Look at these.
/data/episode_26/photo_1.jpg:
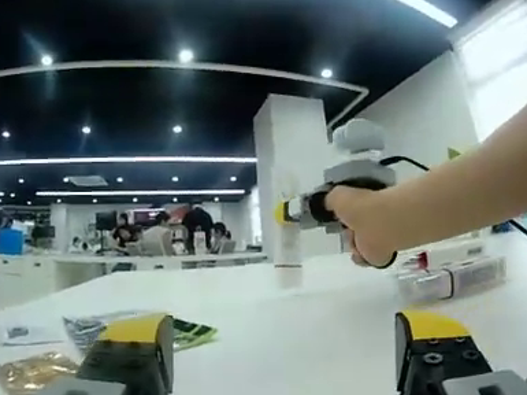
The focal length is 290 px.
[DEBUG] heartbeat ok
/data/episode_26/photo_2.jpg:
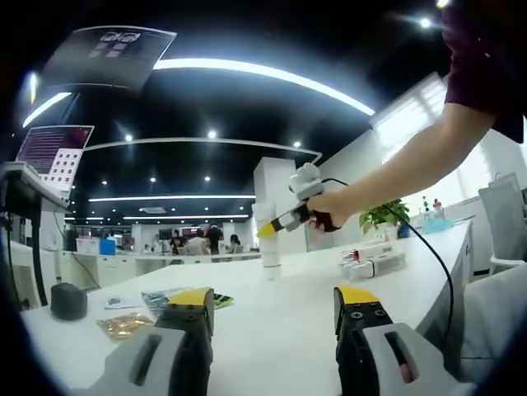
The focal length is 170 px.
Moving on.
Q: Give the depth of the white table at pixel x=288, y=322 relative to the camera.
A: About 14.1 centimetres
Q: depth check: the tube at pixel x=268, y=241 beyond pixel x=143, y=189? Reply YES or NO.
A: NO
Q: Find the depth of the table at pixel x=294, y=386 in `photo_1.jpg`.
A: About 13.1 centimetres
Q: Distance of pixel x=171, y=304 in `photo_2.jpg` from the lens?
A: About 8.0 centimetres
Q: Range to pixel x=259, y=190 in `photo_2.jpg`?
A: About 347.3 centimetres
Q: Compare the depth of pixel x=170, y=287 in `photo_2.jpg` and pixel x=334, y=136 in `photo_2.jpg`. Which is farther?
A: Pixel x=334, y=136 in `photo_2.jpg`
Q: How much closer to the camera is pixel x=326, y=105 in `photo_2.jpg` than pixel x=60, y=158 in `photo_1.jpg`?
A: 190.0 centimetres
